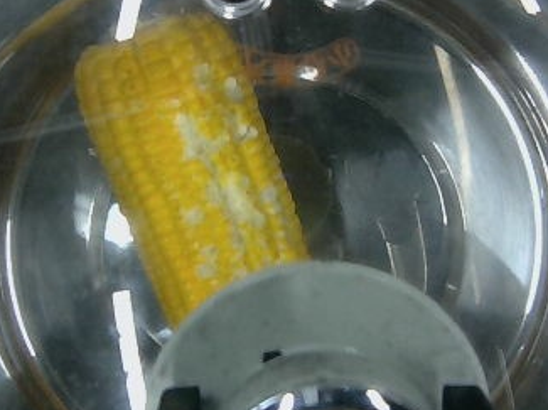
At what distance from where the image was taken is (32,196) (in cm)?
24.3

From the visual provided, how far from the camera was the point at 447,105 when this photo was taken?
0.254 m

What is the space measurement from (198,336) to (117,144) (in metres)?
0.082

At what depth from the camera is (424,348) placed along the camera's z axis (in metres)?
0.150

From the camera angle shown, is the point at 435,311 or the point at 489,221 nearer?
the point at 435,311

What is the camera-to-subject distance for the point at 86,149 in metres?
0.246

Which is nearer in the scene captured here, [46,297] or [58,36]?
[58,36]

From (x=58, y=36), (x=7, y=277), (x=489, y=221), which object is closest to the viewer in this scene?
(x=58, y=36)

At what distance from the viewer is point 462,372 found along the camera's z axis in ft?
0.498

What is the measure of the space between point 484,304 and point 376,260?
0.130ft

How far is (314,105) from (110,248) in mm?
86

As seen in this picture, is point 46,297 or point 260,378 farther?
point 46,297

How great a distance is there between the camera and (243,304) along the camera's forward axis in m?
0.150

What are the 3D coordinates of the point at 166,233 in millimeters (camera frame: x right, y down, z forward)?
(-30, 8, 221)

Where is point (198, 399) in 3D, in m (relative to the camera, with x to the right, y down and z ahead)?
(-0.014, 0.036, 0.148)

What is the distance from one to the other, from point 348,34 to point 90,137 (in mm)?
86

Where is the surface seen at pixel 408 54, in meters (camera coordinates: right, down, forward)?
(0.042, -0.047, 0.243)

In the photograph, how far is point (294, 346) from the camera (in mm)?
144

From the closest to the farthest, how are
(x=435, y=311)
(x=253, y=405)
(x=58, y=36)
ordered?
(x=253, y=405)
(x=435, y=311)
(x=58, y=36)

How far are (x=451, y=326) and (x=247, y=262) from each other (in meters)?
0.082

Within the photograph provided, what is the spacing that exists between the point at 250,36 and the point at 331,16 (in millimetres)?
26

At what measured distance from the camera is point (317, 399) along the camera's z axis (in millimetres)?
129

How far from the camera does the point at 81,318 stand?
266mm
